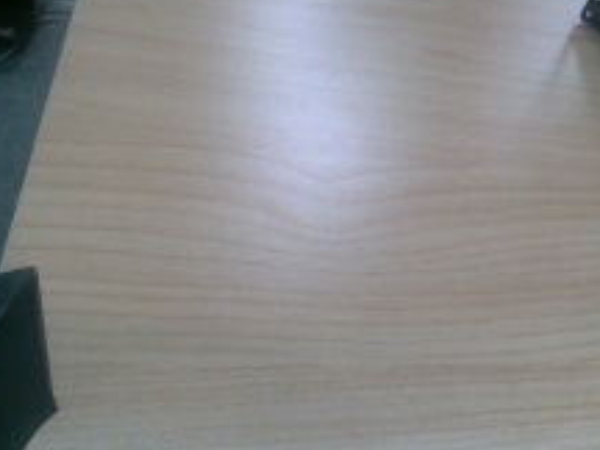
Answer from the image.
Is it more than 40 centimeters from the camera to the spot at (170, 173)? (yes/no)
No
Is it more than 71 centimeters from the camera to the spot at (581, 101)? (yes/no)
No
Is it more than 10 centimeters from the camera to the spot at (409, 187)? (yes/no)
Yes
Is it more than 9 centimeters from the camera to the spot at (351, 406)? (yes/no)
Yes
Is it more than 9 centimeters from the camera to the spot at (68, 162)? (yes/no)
Yes
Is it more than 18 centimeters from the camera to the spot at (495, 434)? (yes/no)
No
